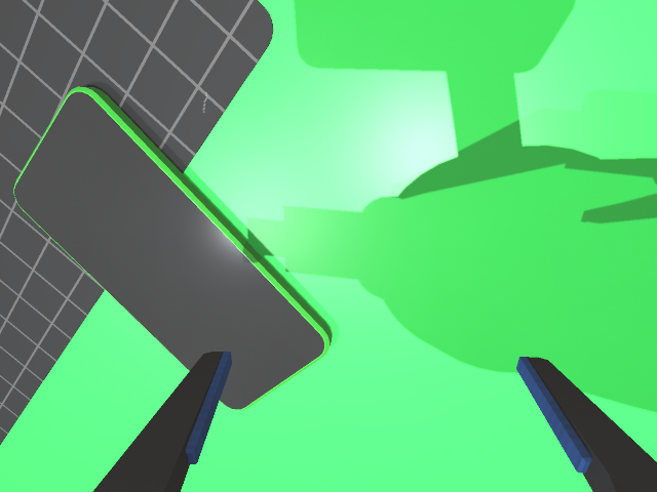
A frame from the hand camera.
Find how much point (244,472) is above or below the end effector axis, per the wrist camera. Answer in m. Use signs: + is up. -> -0.154
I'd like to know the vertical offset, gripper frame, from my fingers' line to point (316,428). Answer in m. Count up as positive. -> -0.110
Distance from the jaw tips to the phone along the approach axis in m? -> 0.082
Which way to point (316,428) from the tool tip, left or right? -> left
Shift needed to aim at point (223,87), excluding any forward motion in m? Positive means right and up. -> (-0.055, 0.057)
